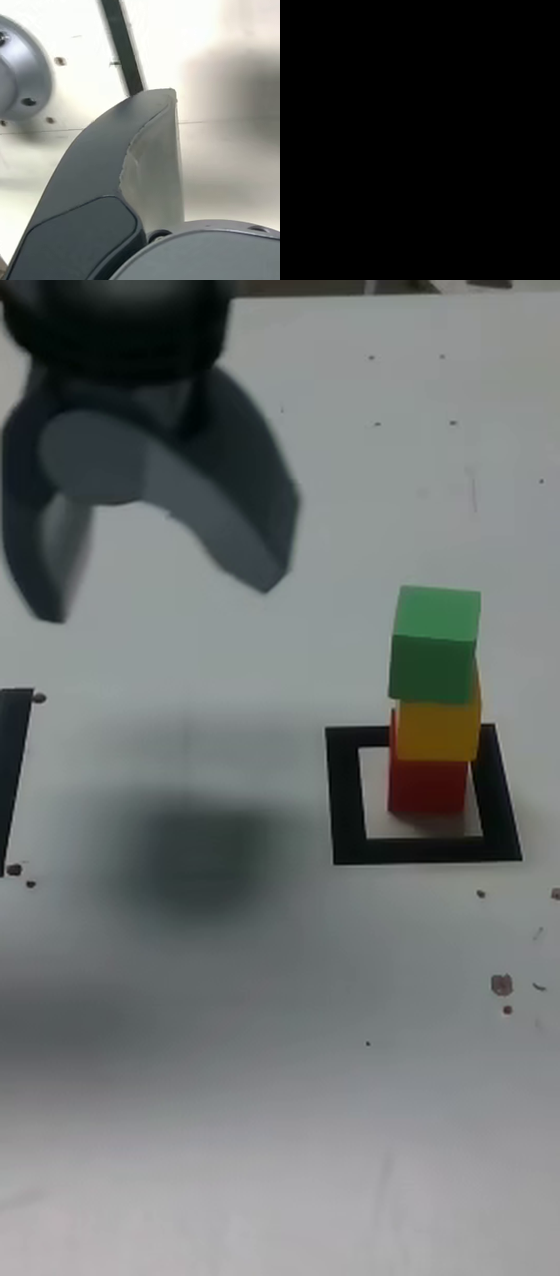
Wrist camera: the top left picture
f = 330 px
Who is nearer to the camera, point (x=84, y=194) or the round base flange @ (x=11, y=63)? point (x=84, y=194)
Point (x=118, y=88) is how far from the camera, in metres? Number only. 0.295
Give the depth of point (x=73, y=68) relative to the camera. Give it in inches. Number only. 11.7
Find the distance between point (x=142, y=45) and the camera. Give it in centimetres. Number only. 26.5
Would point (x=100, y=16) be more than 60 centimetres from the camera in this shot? Nope.
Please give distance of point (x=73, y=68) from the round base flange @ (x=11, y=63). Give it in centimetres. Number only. 5.0
